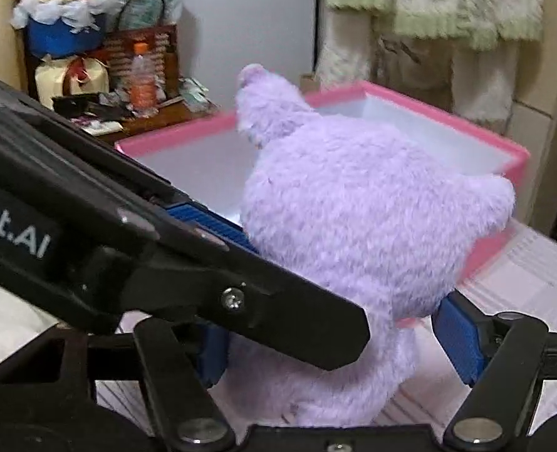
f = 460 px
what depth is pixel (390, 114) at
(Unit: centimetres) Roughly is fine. About 47 cm.
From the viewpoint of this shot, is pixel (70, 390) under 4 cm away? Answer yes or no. no
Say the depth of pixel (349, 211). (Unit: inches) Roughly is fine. 5 in, roughly.
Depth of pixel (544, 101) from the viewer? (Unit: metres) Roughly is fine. 1.09 m, roughly.
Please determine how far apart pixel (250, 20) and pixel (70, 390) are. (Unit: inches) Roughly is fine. It comes to 59 in.
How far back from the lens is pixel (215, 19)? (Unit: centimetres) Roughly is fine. Pixel (215, 19) sits about 134 cm away.
